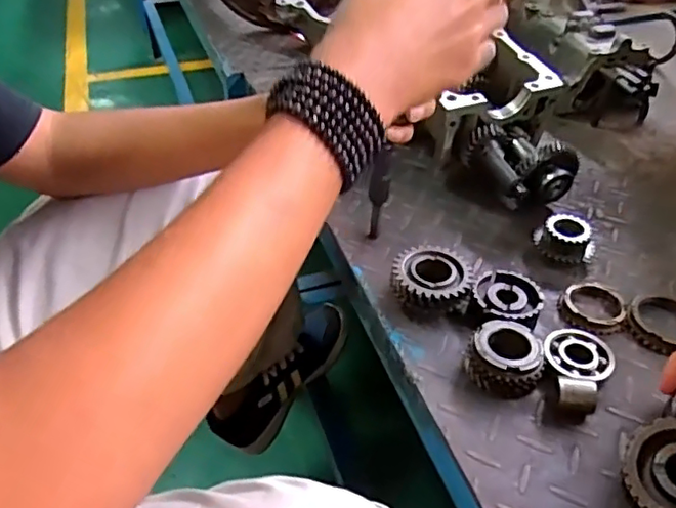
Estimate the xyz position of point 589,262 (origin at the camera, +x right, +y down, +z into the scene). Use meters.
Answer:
(0.235, 0.008, 0.566)

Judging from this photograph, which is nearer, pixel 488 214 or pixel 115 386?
pixel 115 386

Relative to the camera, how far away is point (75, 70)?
100.77 inches

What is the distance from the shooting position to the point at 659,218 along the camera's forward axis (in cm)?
63.2

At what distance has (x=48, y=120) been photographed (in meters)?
0.60

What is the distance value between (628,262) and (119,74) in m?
2.49

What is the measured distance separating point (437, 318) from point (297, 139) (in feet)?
0.82

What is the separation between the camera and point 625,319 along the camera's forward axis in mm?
502

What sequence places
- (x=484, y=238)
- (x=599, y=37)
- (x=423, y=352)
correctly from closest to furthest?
(x=423, y=352)
(x=484, y=238)
(x=599, y=37)

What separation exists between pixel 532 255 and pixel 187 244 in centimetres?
39.1

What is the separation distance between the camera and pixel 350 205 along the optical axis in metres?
0.64

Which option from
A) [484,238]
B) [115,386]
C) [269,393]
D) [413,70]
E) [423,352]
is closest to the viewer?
[115,386]

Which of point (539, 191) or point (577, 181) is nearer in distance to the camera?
point (539, 191)

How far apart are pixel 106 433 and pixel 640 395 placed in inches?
15.00

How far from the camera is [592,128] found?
775mm

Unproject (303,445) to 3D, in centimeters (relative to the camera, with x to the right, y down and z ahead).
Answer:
(-6.7, 37.1, 117.8)

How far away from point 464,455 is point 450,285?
0.14 metres

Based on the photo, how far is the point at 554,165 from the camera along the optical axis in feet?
1.95

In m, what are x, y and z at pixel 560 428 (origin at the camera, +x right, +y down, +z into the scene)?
(0.156, 0.123, 0.426)

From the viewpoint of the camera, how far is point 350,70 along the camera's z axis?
1.092ft

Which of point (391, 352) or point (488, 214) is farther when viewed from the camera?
point (488, 214)

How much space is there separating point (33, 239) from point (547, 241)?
511mm

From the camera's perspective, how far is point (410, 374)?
1.508ft
